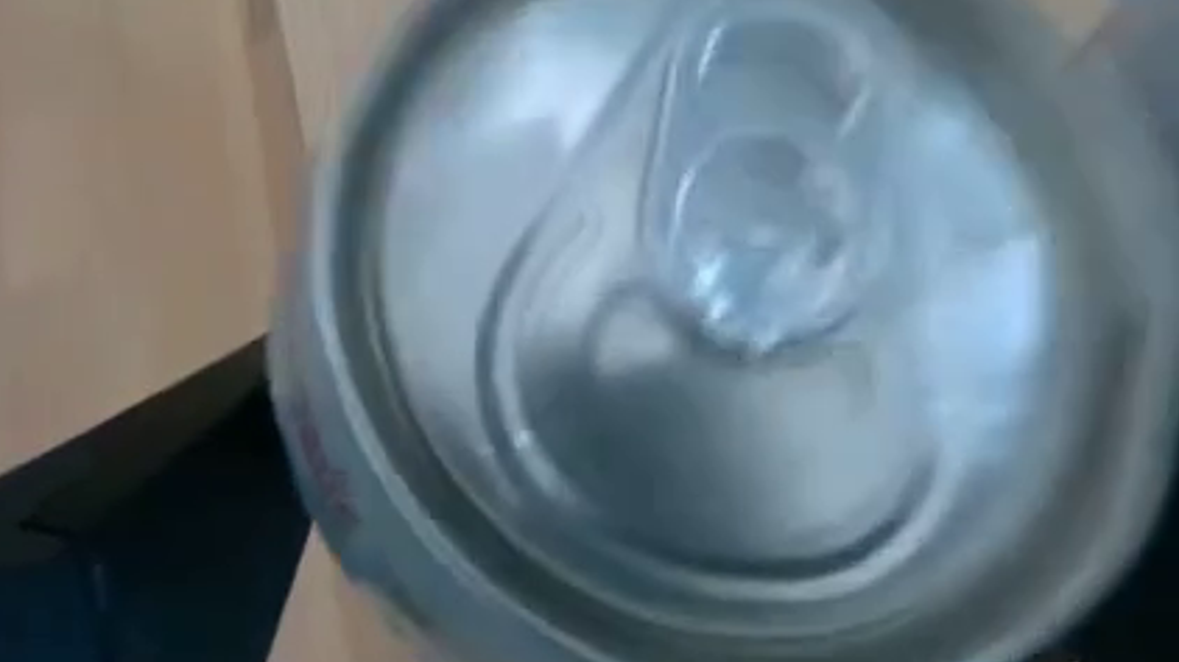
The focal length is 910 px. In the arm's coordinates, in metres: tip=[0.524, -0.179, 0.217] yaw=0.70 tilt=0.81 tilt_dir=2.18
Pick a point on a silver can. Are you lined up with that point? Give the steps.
Silver can: pixel (747, 275)
Spot straight below the gripper: (651, 371)
Gap right in the image: about 0.001 m
Gap up in the image: about -0.003 m
Image right, in the arm's axes = (cos(yaw), sin(yaw)) = (cos(0.70), sin(0.70)) = (0.765, 0.644)
Image up, in the arm's axes = (-sin(yaw), cos(yaw)) = (-0.644, 0.765)
Move = gap right * image right + gap up * image up = 0.001 * (0.765, 0.644) + (-0.003) * (-0.644, 0.765) = (0.003, -0.002) m
Goal = tip + move = (0.524, -0.179) + (0.003, -0.002) = (0.527, -0.181) m
Distance to move = sqrt(0.003^2 + (-0.002)^2) = 0.004 m
Lined up (within 0.02 m)? 0.004 < 0.02, so yes
